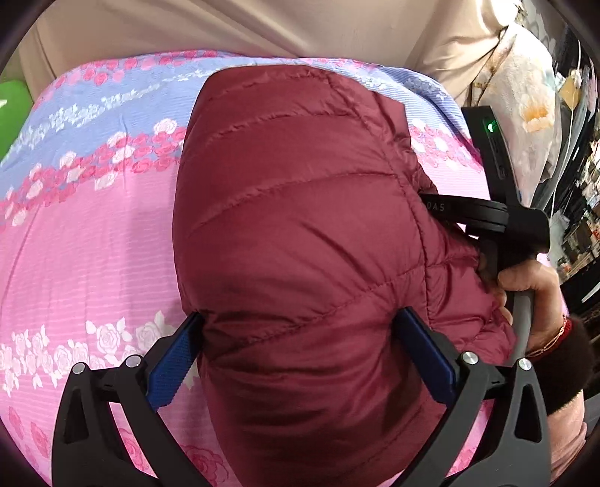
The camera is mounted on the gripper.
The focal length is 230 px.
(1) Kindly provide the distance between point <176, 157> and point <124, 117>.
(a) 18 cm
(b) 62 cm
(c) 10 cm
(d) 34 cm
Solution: a
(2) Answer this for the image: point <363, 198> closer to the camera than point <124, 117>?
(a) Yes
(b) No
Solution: a
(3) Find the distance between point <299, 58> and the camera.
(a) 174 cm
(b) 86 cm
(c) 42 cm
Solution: c
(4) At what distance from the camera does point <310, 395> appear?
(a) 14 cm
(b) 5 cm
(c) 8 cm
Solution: c
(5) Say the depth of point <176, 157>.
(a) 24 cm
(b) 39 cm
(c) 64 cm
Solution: a
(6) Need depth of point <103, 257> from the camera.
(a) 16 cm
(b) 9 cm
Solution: a
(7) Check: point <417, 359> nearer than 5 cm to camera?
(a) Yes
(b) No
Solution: b
